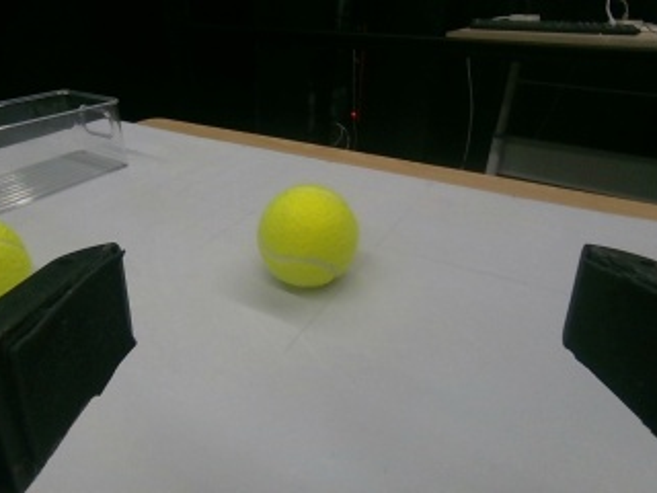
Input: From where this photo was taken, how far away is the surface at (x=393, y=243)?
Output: Depth: 35.4 cm.
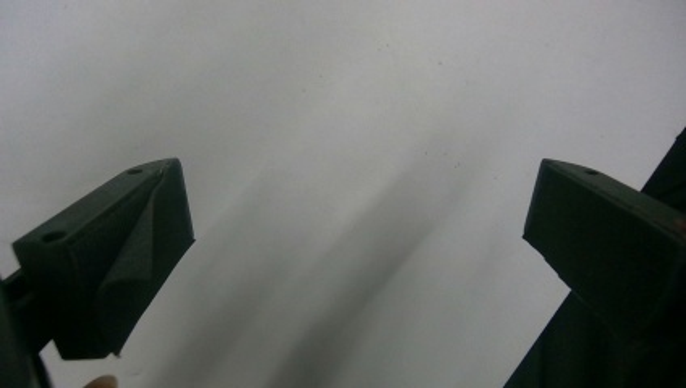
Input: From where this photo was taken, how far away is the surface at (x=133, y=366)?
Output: Depth: 11.4 cm.
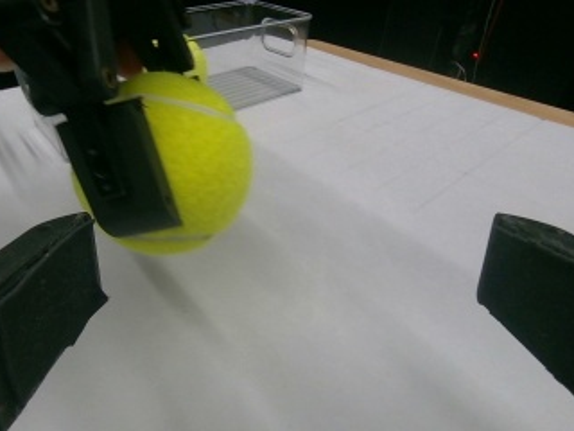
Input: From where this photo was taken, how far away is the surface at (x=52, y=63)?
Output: Depth: 8.5 cm.
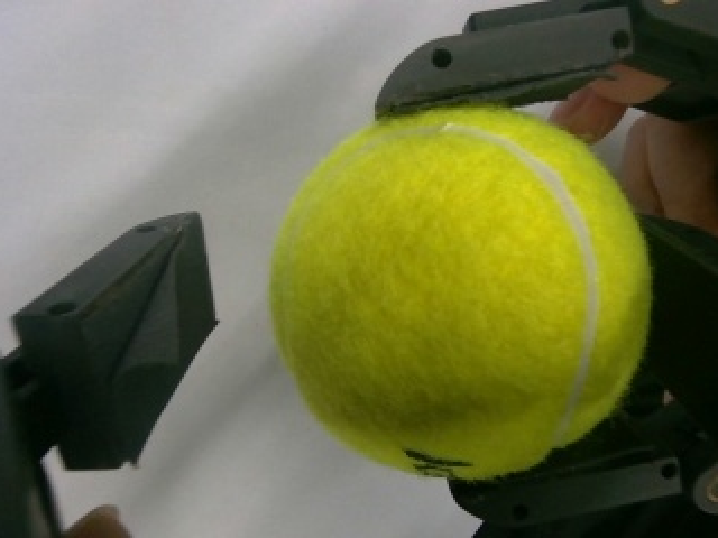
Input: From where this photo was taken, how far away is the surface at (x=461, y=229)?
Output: Depth: 7.2 cm.
